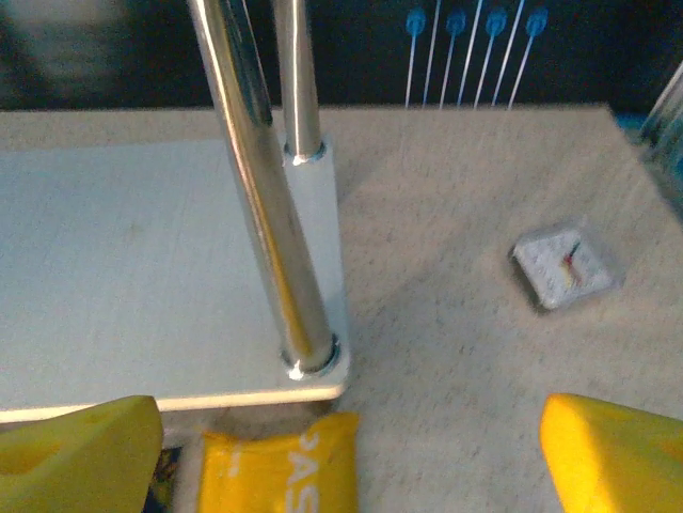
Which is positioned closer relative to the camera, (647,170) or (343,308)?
(343,308)

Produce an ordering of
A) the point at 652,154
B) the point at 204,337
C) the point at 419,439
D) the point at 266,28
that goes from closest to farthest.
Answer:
1. the point at 204,337
2. the point at 419,439
3. the point at 266,28
4. the point at 652,154

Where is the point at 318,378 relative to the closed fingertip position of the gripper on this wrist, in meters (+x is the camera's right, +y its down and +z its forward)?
(-0.013, 0.023, 0.110)

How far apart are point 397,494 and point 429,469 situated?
2.3 centimetres

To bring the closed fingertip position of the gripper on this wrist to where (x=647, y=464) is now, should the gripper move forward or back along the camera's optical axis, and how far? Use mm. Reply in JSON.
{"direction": "back", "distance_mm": 31}

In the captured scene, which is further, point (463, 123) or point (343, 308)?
point (463, 123)

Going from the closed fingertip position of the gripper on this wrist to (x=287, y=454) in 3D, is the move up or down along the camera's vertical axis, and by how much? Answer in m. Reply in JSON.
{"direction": "down", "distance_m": 0.068}

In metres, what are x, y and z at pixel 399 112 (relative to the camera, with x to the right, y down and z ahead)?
(0.060, -0.157, 0.443)

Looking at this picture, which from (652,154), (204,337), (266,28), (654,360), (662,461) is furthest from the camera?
(652,154)

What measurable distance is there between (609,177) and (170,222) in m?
0.38

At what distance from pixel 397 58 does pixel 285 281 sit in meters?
0.34

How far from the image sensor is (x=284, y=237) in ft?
0.43

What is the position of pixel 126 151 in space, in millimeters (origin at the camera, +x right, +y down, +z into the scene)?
(-161, -81, 308)

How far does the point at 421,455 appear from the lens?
240 mm

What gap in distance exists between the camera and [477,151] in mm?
403

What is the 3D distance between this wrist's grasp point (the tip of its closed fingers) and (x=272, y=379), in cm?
11.7

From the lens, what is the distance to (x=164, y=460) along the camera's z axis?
22.8 centimetres

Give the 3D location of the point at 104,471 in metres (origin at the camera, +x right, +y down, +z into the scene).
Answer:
(-0.042, 0.037, 0.073)

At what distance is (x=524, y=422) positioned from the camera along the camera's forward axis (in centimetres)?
25.0

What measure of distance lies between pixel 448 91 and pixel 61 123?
0.41 metres

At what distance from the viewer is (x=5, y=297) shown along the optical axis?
0.23 meters

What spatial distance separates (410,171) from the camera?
388 millimetres

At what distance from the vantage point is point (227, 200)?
27.5 cm

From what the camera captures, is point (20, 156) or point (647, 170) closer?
point (20, 156)

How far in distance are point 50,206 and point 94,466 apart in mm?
264

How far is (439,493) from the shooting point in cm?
22.8

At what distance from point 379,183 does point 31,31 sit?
361mm
